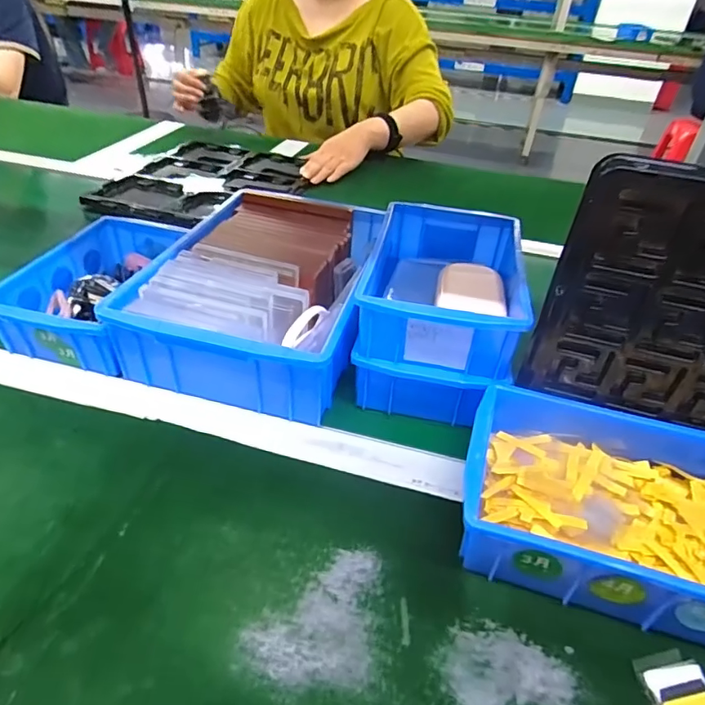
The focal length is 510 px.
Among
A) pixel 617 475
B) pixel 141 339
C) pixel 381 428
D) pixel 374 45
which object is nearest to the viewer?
pixel 617 475

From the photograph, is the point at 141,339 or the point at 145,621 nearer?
the point at 145,621

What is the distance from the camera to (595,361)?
362 millimetres

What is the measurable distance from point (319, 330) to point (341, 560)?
0.616 ft

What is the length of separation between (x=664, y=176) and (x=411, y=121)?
2.487 feet

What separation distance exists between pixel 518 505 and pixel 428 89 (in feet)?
2.925

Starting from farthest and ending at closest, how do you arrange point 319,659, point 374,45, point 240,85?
point 240,85, point 374,45, point 319,659

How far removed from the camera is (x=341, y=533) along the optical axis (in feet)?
1.176

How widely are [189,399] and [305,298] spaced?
0.136 metres

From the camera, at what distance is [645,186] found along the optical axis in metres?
0.277

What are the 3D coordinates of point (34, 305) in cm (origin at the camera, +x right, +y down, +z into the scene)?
(-31.9, -4.7, 51.0)

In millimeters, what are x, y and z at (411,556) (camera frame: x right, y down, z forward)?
(40, 140, 348)

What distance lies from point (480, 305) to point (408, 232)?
0.470 ft

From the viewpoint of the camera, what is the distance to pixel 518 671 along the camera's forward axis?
0.968 ft

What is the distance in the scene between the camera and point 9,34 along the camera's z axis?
1249 mm

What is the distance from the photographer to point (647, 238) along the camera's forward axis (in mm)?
298

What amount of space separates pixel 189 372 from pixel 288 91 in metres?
0.853

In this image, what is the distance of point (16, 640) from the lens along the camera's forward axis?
0.292 meters

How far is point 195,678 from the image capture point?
28.4 centimetres

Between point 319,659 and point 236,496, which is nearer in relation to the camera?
point 319,659

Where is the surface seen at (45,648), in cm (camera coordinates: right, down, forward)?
(-17.5, 16.9, 29.0)

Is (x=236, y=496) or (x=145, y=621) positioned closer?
(x=145, y=621)

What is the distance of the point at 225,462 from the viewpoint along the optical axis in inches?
15.47
